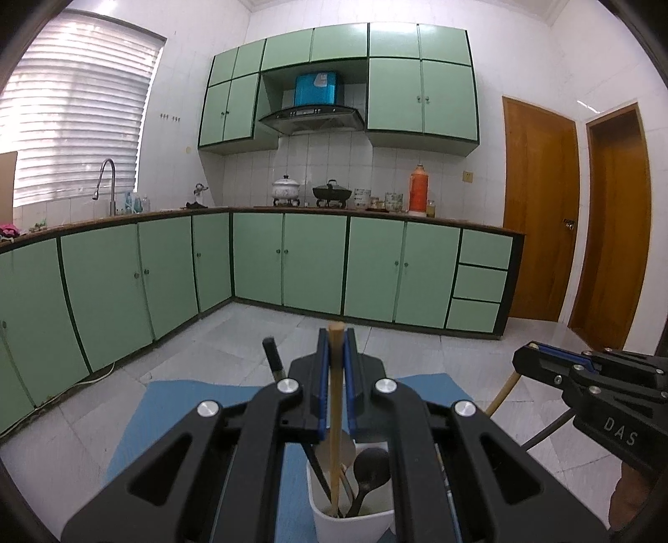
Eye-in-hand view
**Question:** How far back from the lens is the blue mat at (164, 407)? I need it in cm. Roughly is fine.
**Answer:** 31 cm

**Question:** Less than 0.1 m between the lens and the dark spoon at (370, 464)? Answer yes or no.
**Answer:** no

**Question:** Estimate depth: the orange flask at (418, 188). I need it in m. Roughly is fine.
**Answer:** 1.54 m

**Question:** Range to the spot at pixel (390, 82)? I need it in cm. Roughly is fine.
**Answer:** 142 cm

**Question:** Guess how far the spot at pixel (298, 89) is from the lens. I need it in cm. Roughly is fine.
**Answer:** 174 cm

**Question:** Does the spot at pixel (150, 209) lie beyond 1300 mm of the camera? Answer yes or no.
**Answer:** yes

